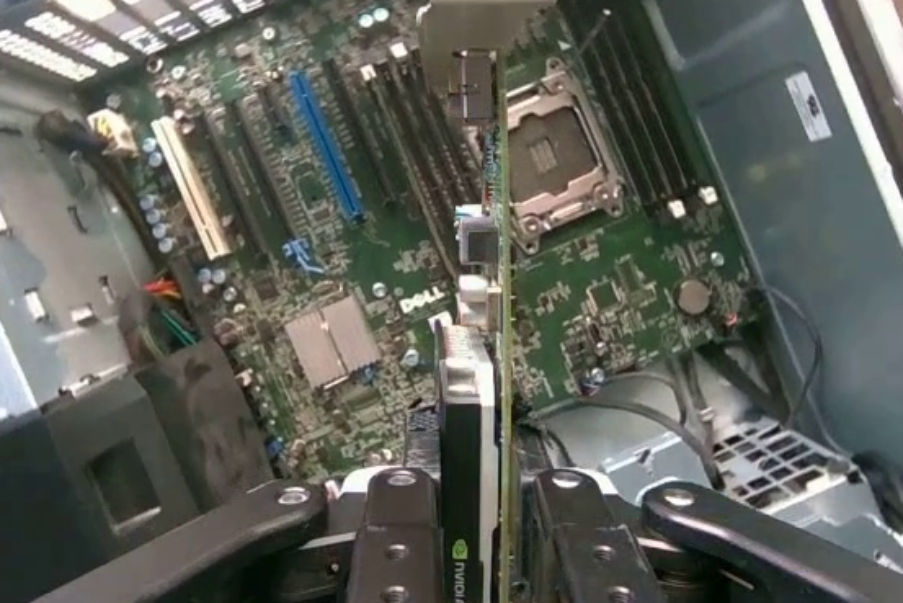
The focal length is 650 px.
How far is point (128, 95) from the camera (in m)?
0.378
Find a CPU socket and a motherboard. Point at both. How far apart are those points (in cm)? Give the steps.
CPU socket: at (567, 178), depth ≈ 38.2 cm
Motherboard: at (302, 170), depth ≈ 38.1 cm
Gap in the image plane ≈ 15.7 cm
Depth gap = 38.2 − 38.1 = 0.1 cm
Total distance = √(gap in the image plane² + depth gap²) = √(15.7² + 0.1²) = 15.7 cm
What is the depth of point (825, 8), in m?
0.238
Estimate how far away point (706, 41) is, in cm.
34.2
